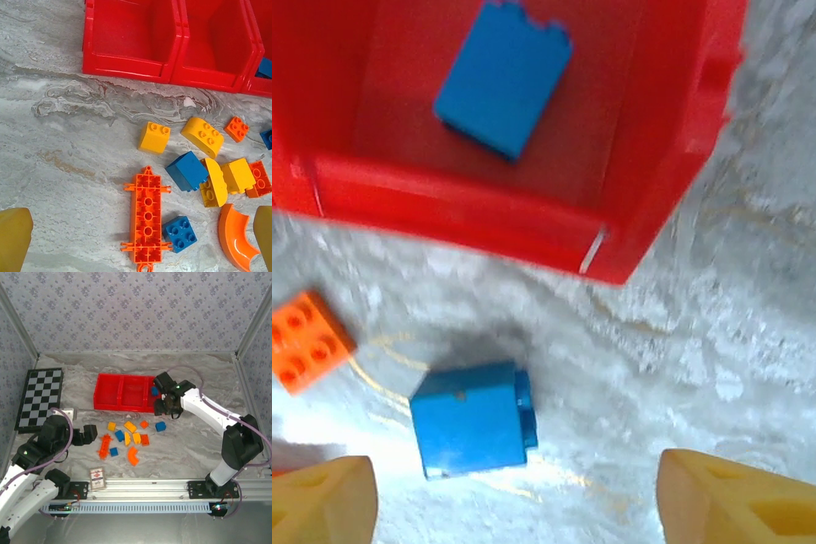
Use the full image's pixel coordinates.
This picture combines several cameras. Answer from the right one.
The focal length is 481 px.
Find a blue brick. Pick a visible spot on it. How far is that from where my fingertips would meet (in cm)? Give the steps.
Where the fingertips would meet: at (517, 476), depth: about 9.3 cm
Blue brick: at (502, 77), depth: about 15.0 cm
Ahead = object depth - fingertip depth = 15.0 - 9.3 = 5.7 cm
Right of the fingertips: about -0.4 cm
Down from the fingertips: about -10.4 cm
Distance = sqrt(ahead^2 + right^2 + down^2) = sqrt(5.7^2 + (-0.4)^2 + (-10.4)^2) = 11.9 cm
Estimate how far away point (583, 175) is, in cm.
18.5
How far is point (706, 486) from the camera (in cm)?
7.3
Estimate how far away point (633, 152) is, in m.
0.15
